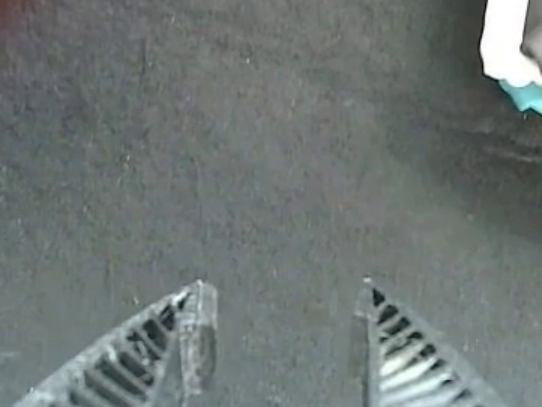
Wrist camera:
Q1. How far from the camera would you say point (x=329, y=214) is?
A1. Maybe 0.245 meters.

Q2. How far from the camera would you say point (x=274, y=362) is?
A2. Maybe 0.234 meters.

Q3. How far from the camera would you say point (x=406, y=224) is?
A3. Maybe 0.250 meters.

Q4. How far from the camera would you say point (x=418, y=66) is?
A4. Maybe 0.260 meters.

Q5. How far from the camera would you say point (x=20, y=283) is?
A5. Maybe 0.223 meters.

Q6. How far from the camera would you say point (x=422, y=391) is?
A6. Maybe 0.103 meters.

